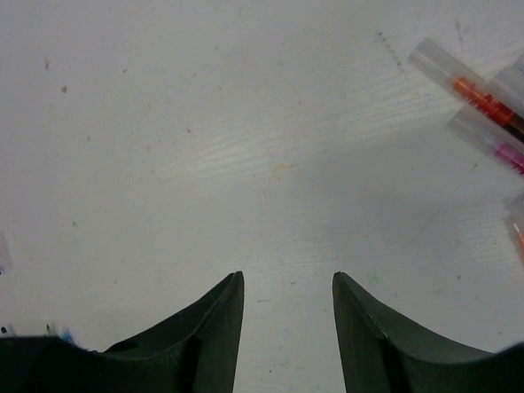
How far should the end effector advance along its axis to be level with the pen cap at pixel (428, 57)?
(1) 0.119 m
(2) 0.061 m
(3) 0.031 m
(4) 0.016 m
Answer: 1
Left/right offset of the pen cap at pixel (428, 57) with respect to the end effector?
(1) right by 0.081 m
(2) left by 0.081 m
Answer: 1
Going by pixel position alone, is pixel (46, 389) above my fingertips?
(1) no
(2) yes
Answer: 1
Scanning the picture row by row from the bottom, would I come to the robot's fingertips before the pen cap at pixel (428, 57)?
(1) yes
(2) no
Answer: 1
